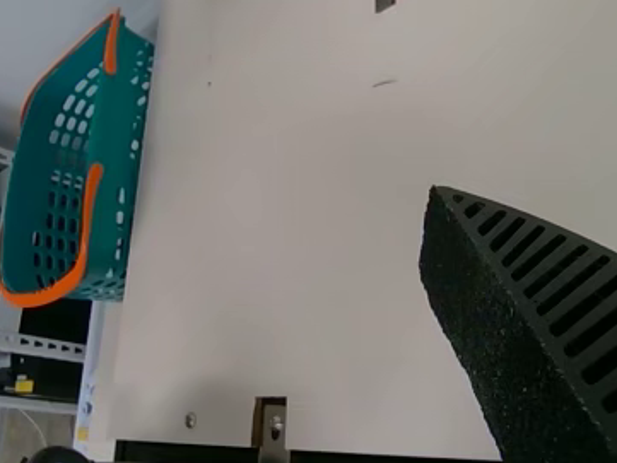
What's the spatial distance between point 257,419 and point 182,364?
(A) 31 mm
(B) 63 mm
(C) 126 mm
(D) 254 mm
(C) 126 mm
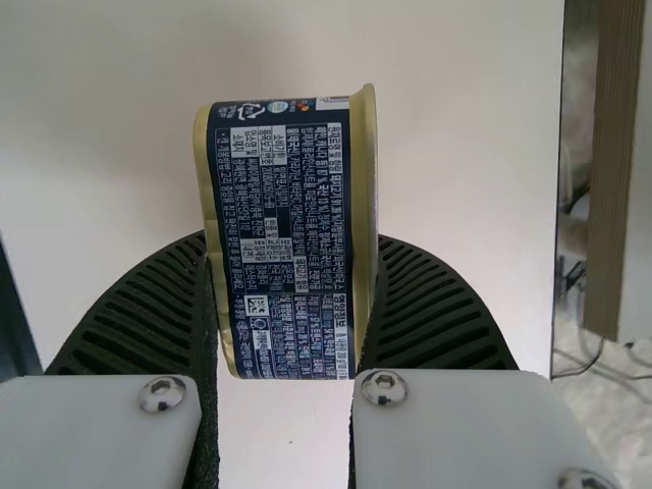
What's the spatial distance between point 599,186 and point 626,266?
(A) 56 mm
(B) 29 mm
(A) 56 mm
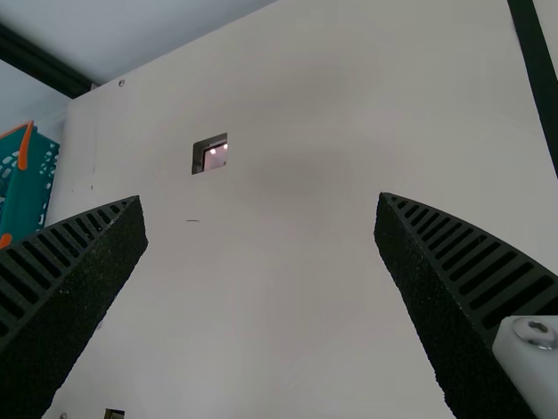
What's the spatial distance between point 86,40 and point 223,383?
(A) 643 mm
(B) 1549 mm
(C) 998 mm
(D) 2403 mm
(A) 643 mm
